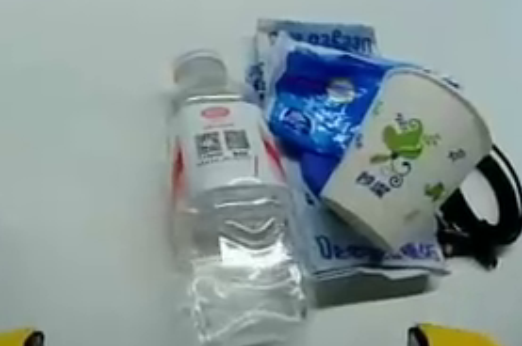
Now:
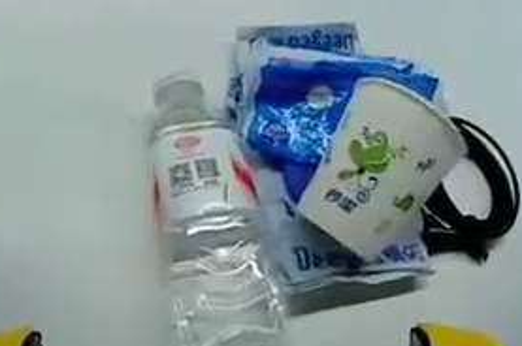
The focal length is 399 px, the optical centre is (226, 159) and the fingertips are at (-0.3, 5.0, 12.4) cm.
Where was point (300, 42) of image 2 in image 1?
[320, 40]
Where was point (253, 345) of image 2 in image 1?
[267, 337]
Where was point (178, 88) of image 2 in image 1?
[200, 64]
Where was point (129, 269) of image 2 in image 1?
[136, 252]
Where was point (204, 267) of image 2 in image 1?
[228, 245]
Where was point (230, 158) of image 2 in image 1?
[260, 133]
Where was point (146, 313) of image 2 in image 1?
[153, 299]
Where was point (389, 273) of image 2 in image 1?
[407, 269]
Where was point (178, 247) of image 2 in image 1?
[196, 226]
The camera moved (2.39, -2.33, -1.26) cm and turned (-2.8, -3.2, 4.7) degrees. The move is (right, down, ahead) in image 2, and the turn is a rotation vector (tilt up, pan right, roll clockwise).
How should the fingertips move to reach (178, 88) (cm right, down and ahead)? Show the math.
Match in image 1: (200, 64)
Lens distortion: small
With the camera's turn undone = (200, 64) rotated by (2.8, 3.2, -4.7) degrees = (214, 45)
Parallax in y = 45 - 88 = -43 px
Pixels from centre = 45 - 159 = -114 px
Depth = (focal length * move down - pixels from centre * move ahead) / parallax = (399 * (-2.33) - (-114) * (-1.26)) / (-43) = (-929.67 - 143.64) / (-43) = -1073.31 / (-43) = 25.0 cm
Right of the camera = (x - centre x) * depth / focal length = (178 - 226) * 25.0 / 399 = -3.0 cm
Down from the camera = (y - centre y) * depth / focal length = (88 - 159) * 25.0 / 399 = -4.4 cm
Offset = (right, down, depth) - fingertips = (-3.0, -4.4, 25.0) - (-0.3, 5.0, 12.4) = (-2.7, -9.4, 12.6) cm
Would closing now pinch that exact spot? no
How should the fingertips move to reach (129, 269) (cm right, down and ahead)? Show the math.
Match in image 1: (136, 252)
Lens distortion: small
With the camera's turn undone = (136, 252) rotated by (2.8, 3.2, -4.7) degrees = (167, 237)
Parallax in x = 167 - 129 = 38 px
Pixels from centre = 167 - 226 = -59 px
Depth = (focal length * move right - pixels from centre * move ahead) / parallax = (399 * 2.39 - (-59) * (-1.26)) / 38 = (953.61 - 74.34) / 38 = 879.27 / 38 = 23.1 cm
Right of the camera ~ -5.9 cm
Down from the camera ~ 6.8 cm
Offset = (right, down, depth) - fingertips = (-5.9, 6.8, 23.1) - (-0.3, 5.0, 12.4) = (-5.6, 1.8, 10.7) cm
Would closing now pinch that exact spot? no
